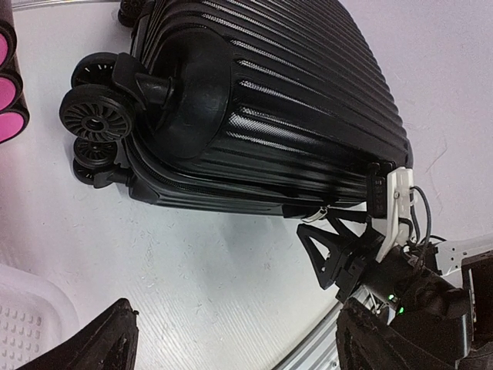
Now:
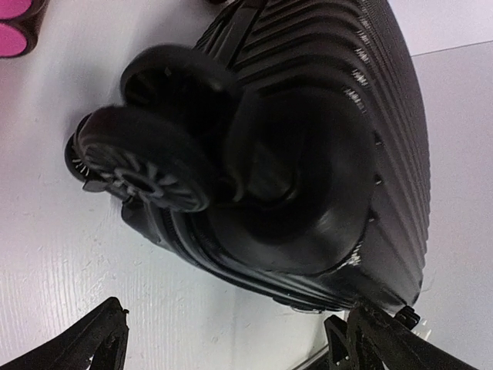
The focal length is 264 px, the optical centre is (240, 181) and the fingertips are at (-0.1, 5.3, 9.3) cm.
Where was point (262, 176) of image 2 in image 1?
[152, 91]
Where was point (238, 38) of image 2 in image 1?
[142, 37]
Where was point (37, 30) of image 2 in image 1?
[25, 106]
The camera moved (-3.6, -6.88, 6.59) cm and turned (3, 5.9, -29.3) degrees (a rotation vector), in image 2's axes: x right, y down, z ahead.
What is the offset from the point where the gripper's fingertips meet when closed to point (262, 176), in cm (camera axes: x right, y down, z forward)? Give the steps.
Same point in image 1: (152, 91)
Lens distortion: too large to triangulate
Estimated depth ≈ 8.7 cm
Right of the camera = (x - centre x) · depth / focal length = (262 - 240) · 8.7 / 264 = 0.7 cm
Down from the camera = (y - centre y) · depth / focal length = (176 - 181) · 8.7 / 264 = -0.2 cm
From the fingertips = (right, down, depth) - fingertips = (0.7, -0.2, 8.7) - (-0.1, 5.3, 9.3) = (0.8, -5.5, -0.6) cm
Between the fingers? no
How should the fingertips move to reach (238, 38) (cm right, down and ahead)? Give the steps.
Same point in image 1: (142, 37)
Lens distortion: too large to triangulate
Estimated depth ≈ 16.6 cm
Right of the camera ≈ -0.1 cm
Down from the camera ≈ -9.9 cm
From the fingertips = (right, down, depth) - fingertips = (-0.1, -9.9, 16.6) - (-0.1, 5.3, 9.3) = (0.0, -15.2, 7.3) cm
Between the fingers? no
